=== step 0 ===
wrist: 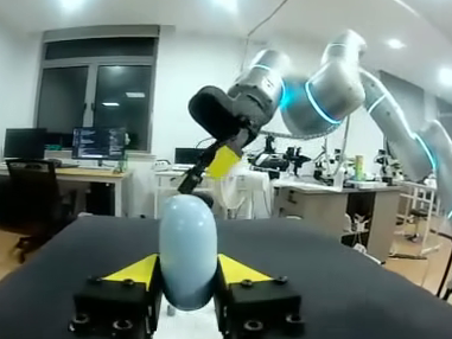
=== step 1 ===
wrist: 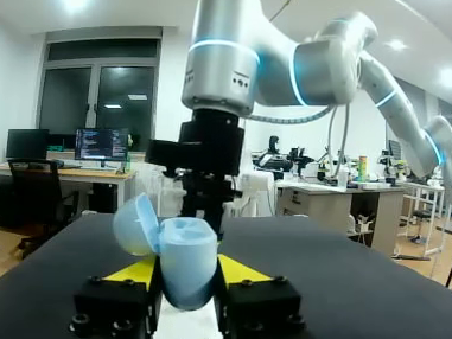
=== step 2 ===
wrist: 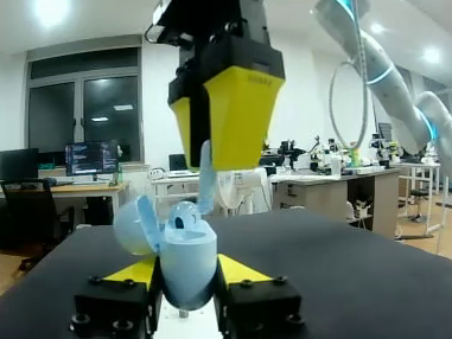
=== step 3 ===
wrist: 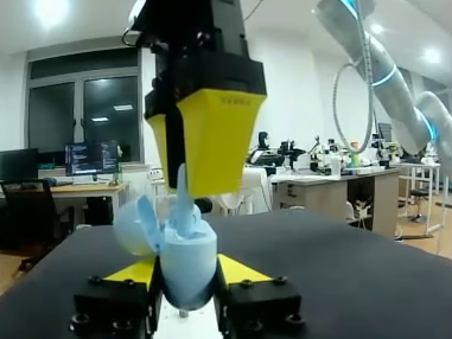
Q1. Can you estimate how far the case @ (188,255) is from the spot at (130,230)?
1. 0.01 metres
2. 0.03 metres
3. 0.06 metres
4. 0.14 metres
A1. 2

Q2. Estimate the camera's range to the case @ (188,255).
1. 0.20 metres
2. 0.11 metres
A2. 2

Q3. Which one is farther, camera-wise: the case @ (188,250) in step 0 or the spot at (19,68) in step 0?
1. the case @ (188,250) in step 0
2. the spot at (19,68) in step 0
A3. 2

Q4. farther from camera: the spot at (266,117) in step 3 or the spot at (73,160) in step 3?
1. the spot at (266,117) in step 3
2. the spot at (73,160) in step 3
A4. 1

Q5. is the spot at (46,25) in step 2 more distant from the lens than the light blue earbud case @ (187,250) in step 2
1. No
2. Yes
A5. 2

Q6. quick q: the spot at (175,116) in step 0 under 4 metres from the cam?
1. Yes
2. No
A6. 1

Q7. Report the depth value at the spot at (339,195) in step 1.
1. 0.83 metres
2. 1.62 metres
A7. 2

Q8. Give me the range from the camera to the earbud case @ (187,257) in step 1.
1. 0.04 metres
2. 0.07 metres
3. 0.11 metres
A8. 3

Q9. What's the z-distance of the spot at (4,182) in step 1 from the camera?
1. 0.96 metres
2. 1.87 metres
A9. 2

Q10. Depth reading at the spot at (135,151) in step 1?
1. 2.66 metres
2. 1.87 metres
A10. 1

